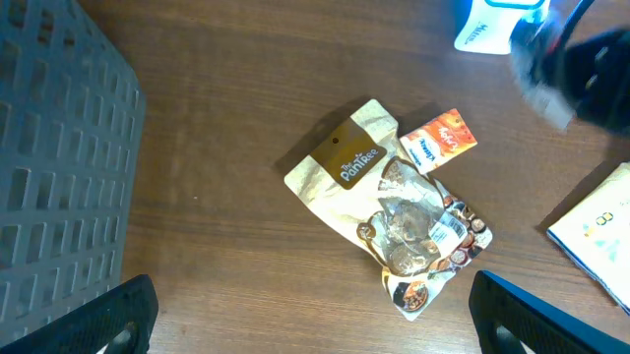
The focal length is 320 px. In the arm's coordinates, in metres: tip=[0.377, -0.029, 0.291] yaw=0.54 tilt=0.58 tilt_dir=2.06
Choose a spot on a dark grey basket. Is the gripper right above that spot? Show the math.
Dark grey basket: at (73, 103)
Going straight down, the gripper lands at: (304, 235)
Offset right in the image ≈ -0.190 m
Offset up in the image ≈ 0.109 m
Image right, in the arm's axes = (cos(yaw), sin(yaw)) = (cos(0.54), sin(0.54)) = (0.858, 0.514)
Image up, in the arm's axes = (-sin(yaw), cos(yaw)) = (-0.514, 0.858)
Move = offset right · image right + offset up · image up = -0.190 · (0.858, 0.514) + 0.109 · (-0.514, 0.858) = (-0.219, -0.004) m
New position = tip + move = (0.377, -0.029) + (-0.219, -0.004) = (0.158, -0.033) m
Length of the move = √((-0.219)² + (-0.004)²) = 0.219 m
Lined up (within 0.02 m)? 0.219 ≥ 0.02, so no
